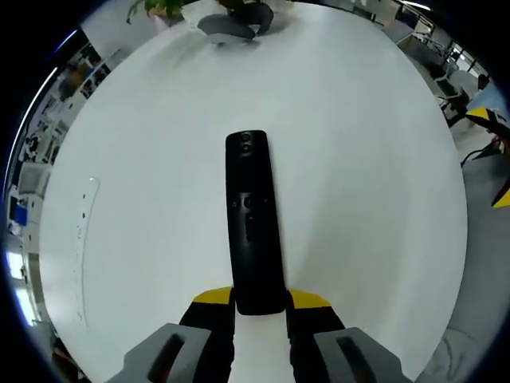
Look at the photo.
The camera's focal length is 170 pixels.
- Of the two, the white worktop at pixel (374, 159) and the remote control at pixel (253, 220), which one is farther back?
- the white worktop
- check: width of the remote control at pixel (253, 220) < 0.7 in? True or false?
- false
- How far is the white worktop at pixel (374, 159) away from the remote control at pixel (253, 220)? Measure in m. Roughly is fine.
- approx. 0.14 m
